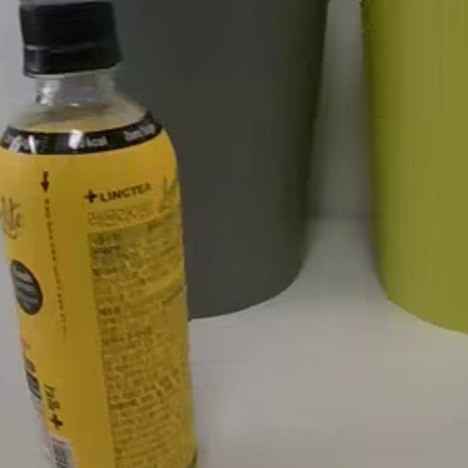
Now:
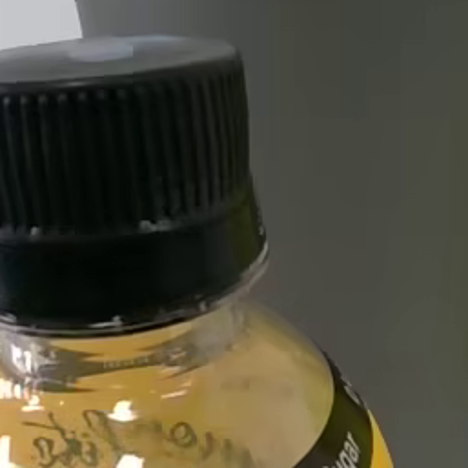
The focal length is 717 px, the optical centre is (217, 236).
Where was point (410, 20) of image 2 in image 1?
[207, 0]
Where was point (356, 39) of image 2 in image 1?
[178, 10]
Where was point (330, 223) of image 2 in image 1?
[172, 119]
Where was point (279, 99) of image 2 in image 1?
[137, 44]
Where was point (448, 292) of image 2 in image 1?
[247, 164]
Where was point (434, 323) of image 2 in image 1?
[240, 184]
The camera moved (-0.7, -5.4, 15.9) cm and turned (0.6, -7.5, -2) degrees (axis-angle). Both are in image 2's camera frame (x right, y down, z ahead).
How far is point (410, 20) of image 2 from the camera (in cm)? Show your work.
In image 1: (207, 0)
Lens distortion: small
With the camera's turn undone = (207, 0) rotated by (-0.6, 7.5, 2) degrees = (309, 8)
Disparity in x = 309 - 410 = -101 px
Pixels from centre = 309 - 217 = 92 px
Depth = (focal length * move right - pixels from centre * move ahead) / disparity = (717 * (-0.7) - 92 * 15.9) / (-101) = (-501.9 - 1462.8) / (-101) = -1964.7 / (-101) = 19.5 cm
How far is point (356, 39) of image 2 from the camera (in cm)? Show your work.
In image 1: (178, 10)
Lens distortion: small
With the camera's turn undone = (178, 10) rotated by (-0.6, 7.5, 2) degrees = (280, 18)
Disparity in x = 280 - 356 = -76 px
Pixels from centre = 280 - 217 = 63 px
Depth = (focal length * move right - pixels from centre * move ahead) / disparity = (717 * (-0.7) - 63 * 15.9) / (-76) = (-501.9 - 1001.7) / (-76) = -1503.6 / (-76) = 19.8 cm
